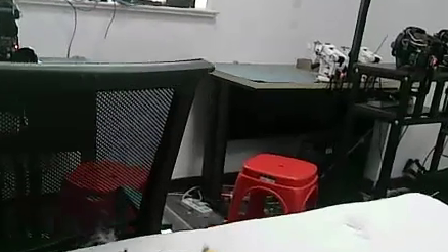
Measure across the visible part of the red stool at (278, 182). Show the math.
Real size ≈ 31.4 cm
Edges: (234, 189), (317, 177)
Apparent size = √((317 - 234)² + (189 - 177)²) = 84 px
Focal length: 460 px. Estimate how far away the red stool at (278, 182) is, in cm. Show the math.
Depth = focal length × real size / apparent size = 460 × 31.4 / 84 = 172.0 cm
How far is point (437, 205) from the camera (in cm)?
62.7
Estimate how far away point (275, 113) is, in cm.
238.6
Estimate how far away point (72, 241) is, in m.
0.57
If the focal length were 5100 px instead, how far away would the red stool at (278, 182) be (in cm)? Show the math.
Depth = focal length × real size / apparent size = 5100 × 31.4 / 84 = 1906.4 cm
